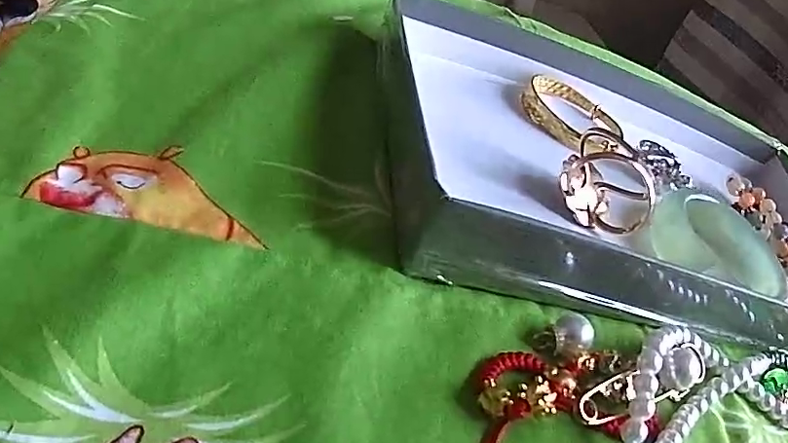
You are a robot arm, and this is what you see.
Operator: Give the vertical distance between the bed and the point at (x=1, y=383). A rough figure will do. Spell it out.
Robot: zero centimetres
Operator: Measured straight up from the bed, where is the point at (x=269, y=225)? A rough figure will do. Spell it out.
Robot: zero centimetres
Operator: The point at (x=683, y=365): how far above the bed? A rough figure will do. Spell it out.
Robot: two centimetres
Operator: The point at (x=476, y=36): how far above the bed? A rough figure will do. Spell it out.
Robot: two centimetres
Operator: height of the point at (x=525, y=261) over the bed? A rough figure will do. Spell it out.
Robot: two centimetres
